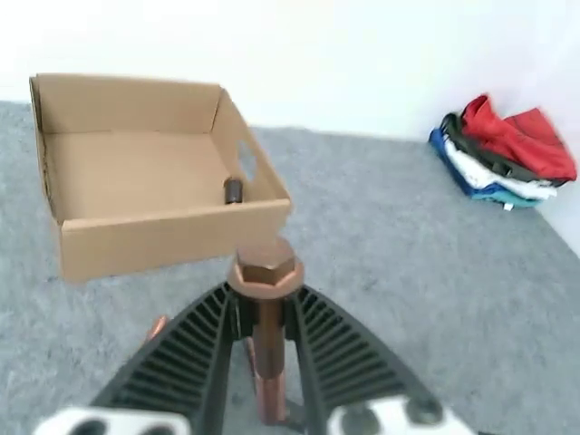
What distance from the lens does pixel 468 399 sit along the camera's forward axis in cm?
38.0

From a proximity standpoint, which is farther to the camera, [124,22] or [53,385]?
[124,22]

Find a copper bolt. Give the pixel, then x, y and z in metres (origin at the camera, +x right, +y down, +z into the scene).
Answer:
(264, 272), at (-0.005, 0.016, 0.113)

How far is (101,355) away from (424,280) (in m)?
0.313

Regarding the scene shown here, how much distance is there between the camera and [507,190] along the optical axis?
63.6 centimetres

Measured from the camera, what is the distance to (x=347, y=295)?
0.369 metres

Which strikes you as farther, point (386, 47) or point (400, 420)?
point (386, 47)

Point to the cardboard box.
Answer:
(136,231)

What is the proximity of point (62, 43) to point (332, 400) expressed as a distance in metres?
0.462

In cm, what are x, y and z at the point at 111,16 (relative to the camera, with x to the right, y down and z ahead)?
(-17.1, -19.8, 41.7)

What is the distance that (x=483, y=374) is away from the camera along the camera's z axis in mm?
404

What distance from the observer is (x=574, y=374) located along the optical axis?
471 mm

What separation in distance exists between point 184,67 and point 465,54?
38.9 centimetres

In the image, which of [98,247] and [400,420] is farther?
[98,247]

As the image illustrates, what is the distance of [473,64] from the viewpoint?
59.9 centimetres

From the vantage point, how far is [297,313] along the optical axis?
10.8 centimetres

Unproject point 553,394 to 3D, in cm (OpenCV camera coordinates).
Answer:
(28.9, 19.3, 43.7)

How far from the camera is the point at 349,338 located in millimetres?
95

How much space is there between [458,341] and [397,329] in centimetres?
7.8
